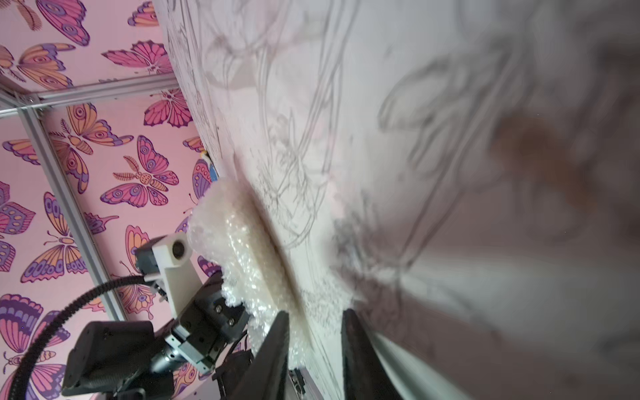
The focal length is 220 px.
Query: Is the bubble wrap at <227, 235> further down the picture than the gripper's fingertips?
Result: no
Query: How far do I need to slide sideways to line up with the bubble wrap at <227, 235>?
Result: 7.7 centimeters to the left
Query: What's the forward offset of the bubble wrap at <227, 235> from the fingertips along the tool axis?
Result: about 9.7 centimeters
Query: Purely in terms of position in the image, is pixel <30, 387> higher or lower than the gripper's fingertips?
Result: lower
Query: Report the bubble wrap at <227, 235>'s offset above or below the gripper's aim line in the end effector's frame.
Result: 2.8 centimeters down
